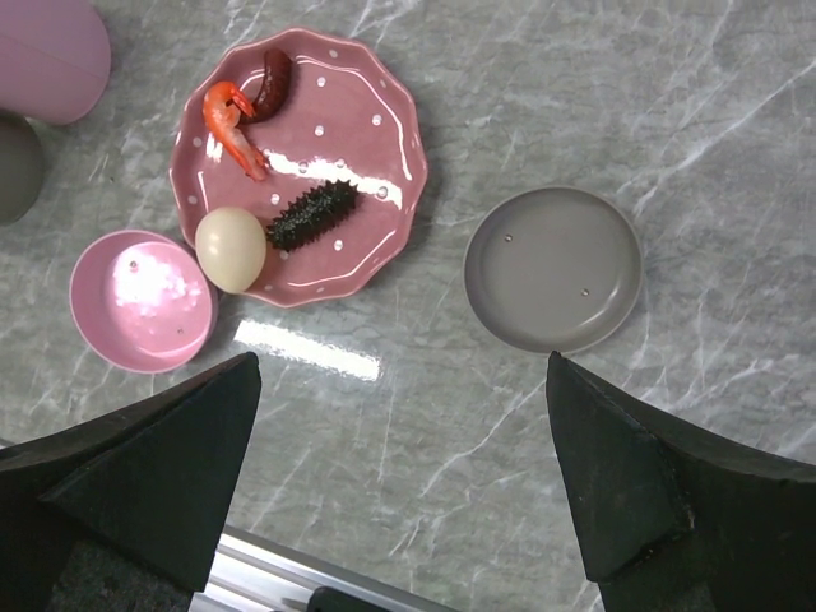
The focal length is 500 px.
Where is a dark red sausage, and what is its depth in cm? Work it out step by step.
Position in the image: (273, 79)
Edges: (260, 121), (284, 52)
Span in the image = √((284 - 260)² + (121 - 52)²) = 73 px
Actual span ≈ 5.1 cm
Distance = focal length · actual span / span in the image = 500 · 5.1 / 73 = 34.9 cm
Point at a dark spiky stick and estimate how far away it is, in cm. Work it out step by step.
Position in the image: (314, 212)
Edges: (271, 245), (351, 186)
Span in the image = √((351 - 271)² + (245 - 186)²) = 99 px
Actual span ≈ 7.2 cm
Distance = focal length · actual span / span in the image = 500 · 7.2 / 99 = 36.4 cm
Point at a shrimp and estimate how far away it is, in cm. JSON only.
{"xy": [233, 125], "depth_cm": 36.4}
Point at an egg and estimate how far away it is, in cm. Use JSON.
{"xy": [232, 246], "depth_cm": 34.4}
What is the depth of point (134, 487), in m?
0.086
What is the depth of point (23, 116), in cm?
42.6
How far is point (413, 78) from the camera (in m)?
0.357
